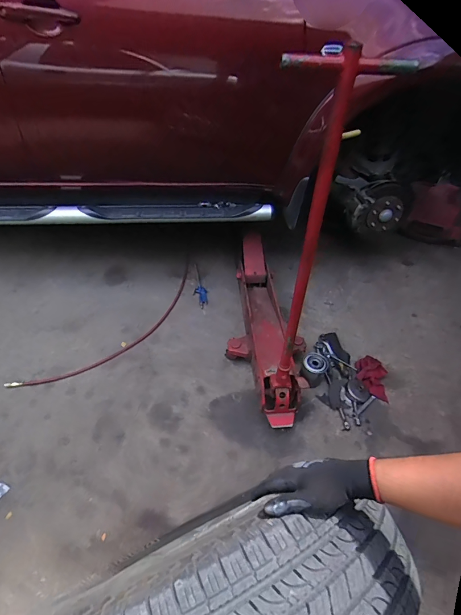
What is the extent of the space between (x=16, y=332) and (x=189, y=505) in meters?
1.111

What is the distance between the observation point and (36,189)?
5.388 feet

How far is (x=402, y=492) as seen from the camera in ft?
1.467

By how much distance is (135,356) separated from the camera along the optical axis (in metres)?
1.549

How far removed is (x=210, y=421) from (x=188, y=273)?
83.8 centimetres

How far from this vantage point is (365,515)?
0.558 meters

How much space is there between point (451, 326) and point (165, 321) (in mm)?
1329

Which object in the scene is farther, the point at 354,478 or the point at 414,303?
the point at 414,303

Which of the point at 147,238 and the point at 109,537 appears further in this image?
the point at 147,238

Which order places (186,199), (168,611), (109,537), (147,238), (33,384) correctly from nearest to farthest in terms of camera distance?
(168,611) → (109,537) → (33,384) → (186,199) → (147,238)

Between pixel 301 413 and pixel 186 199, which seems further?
pixel 186 199

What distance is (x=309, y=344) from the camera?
1.646 m

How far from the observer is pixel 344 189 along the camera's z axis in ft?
5.715

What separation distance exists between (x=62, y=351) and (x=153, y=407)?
1.695 ft

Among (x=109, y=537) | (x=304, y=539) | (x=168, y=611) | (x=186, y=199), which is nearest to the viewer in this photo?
(x=168, y=611)

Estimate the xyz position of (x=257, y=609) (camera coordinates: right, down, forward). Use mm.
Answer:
(32, 355, 412)

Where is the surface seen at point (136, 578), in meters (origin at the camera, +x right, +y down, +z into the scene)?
(-0.122, 0.351, 0.453)

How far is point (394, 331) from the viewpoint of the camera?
5.292 feet

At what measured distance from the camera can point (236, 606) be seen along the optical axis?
0.411 metres

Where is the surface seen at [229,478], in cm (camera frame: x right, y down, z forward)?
(-0.3, 57.9, 119.0)

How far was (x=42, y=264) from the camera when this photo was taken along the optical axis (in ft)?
6.196

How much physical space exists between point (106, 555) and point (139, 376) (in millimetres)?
614

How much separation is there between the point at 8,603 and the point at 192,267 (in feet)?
4.701
